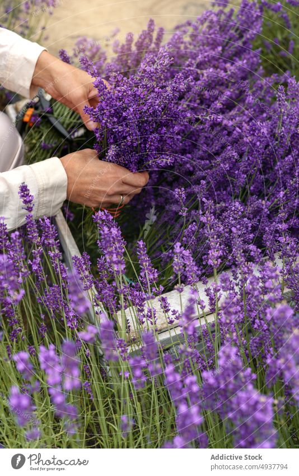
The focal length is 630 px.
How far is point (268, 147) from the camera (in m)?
1.09
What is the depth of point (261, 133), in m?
1.08
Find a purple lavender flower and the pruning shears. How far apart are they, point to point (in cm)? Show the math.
Purple lavender flower: at (70, 366), depth: about 75.0 cm
Pruning shears: at (41, 109), depth: about 128.9 cm
Difference across the image: about 43.8 cm
Depth difference = 128.9 - 75.0 = 53.9 cm
Total distance = sqrt(difference across the image^2 + depth difference^2) = sqrt(43.8^2 + 53.9^2) = 69.5 cm
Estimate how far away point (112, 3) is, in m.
1.72
